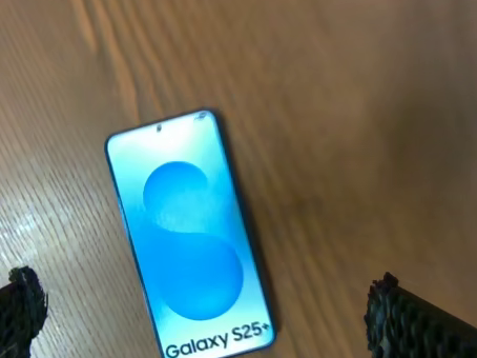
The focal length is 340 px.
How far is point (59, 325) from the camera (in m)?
0.226
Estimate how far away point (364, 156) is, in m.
0.231
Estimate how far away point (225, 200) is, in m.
0.221
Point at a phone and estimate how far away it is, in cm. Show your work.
Pixel: (188, 236)
Opposite edges: (134, 255), (245, 225)
Size in pixels = √((245 − 134)² + (255 − 225)²) = 115 px
True size ≈ 7.4 cm
Distance = focal length × true size / size in pixels = 340 × 7.4 / 115 = 21.9 cm
